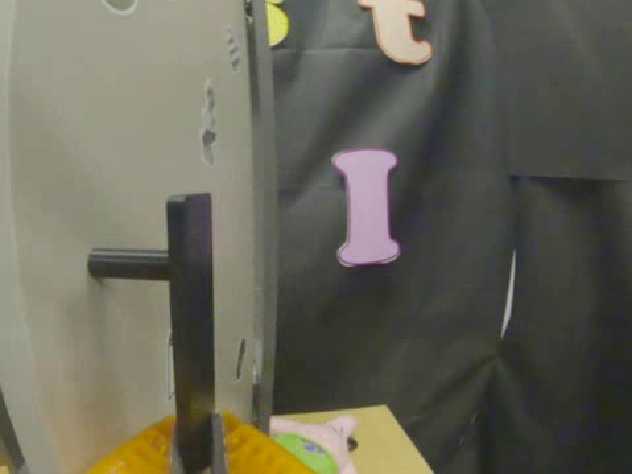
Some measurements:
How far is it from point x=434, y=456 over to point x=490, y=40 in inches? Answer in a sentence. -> It's about 56.9 inches.
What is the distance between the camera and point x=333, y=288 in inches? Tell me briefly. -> Close to 41.2 inches.
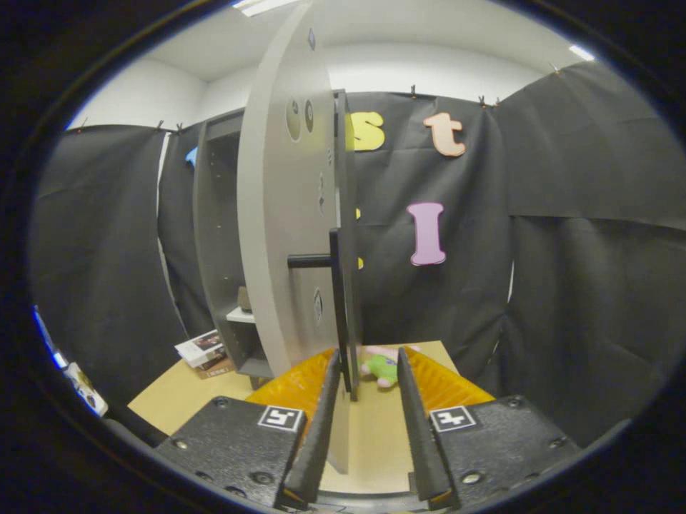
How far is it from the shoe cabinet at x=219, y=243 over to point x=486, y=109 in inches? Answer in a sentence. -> It's about 55.3 inches.
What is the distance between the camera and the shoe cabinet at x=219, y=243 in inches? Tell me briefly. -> Close to 23.4 inches.
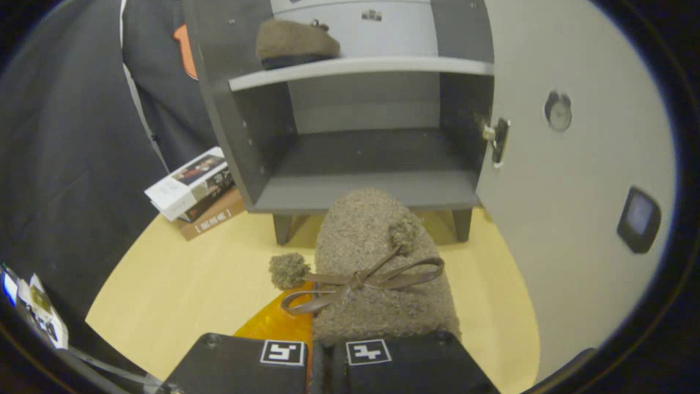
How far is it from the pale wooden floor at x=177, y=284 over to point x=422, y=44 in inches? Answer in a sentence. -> It's about 30.0 inches.
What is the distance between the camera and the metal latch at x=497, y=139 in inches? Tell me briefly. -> Close to 9.2 inches.
